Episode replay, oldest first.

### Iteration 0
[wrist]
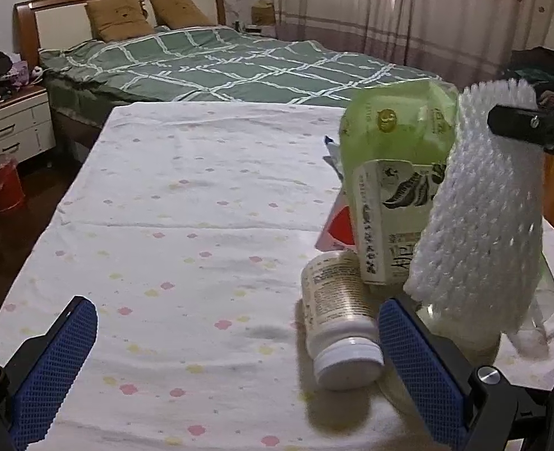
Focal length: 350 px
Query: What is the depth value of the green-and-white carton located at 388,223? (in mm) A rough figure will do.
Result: Its depth is about 202 mm.
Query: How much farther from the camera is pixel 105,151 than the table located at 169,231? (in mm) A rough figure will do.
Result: It's 112 mm deeper.
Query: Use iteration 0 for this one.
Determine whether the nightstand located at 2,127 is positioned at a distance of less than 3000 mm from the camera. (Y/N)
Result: Y
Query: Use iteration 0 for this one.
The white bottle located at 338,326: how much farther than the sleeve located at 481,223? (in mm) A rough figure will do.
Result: I'd say 69 mm.

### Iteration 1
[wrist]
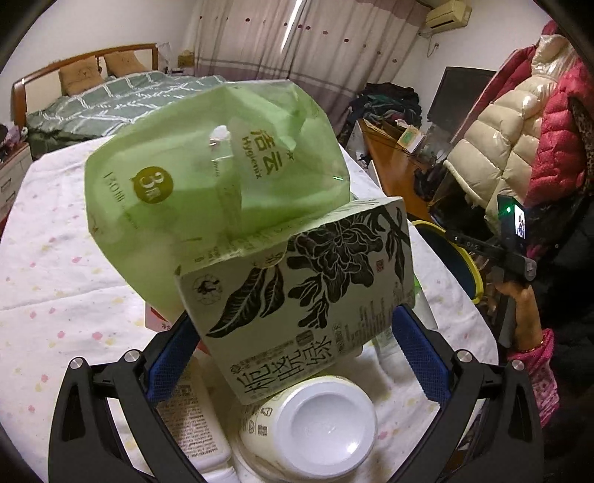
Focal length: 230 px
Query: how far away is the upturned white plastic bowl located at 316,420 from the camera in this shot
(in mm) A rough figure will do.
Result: Its depth is about 87 mm.
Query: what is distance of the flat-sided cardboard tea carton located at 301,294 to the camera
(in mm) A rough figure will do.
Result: Its depth is about 95 mm.

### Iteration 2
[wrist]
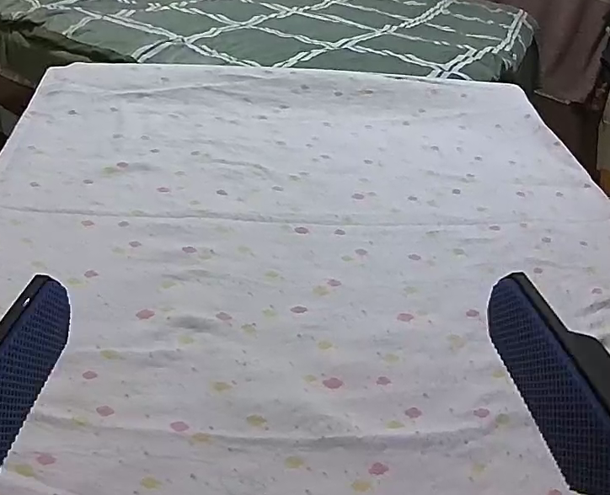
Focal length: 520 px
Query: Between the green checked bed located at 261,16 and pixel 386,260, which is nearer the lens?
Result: Pixel 386,260 is nearer the lens.
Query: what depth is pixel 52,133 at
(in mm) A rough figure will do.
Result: That's 495 mm.
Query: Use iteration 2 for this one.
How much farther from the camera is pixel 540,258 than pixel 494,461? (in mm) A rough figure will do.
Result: It's 149 mm deeper.
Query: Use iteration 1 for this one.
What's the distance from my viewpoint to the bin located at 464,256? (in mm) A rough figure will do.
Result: The bin located at 464,256 sits about 456 mm away.
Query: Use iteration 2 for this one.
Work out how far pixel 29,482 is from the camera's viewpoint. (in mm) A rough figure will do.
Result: Approximately 218 mm.
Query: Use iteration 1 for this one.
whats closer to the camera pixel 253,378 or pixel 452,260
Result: Closer: pixel 253,378
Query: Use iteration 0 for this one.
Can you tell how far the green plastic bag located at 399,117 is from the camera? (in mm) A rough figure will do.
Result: I'd estimate 218 mm.
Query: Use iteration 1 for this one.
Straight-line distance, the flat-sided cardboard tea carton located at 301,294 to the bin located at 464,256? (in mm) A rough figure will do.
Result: Best guess: 555 mm.
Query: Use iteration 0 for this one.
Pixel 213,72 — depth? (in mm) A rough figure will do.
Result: 1516 mm, roughly.
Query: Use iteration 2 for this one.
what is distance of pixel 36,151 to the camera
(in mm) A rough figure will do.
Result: Approximately 463 mm.
